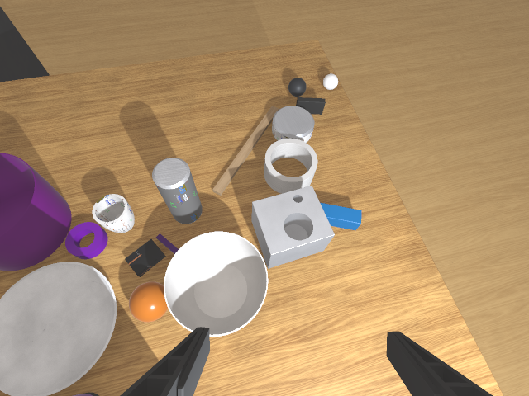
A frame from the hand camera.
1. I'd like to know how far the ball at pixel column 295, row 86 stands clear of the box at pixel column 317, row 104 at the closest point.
3 centimetres
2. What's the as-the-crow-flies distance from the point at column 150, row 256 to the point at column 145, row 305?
9 centimetres
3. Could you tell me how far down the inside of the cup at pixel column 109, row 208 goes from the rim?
5 centimetres
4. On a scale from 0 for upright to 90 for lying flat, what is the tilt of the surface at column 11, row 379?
63 degrees
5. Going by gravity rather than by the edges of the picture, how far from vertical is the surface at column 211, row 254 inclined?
33 degrees
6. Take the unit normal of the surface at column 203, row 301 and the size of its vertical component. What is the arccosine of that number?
0 degrees
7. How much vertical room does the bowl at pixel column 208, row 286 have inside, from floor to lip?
7 centimetres
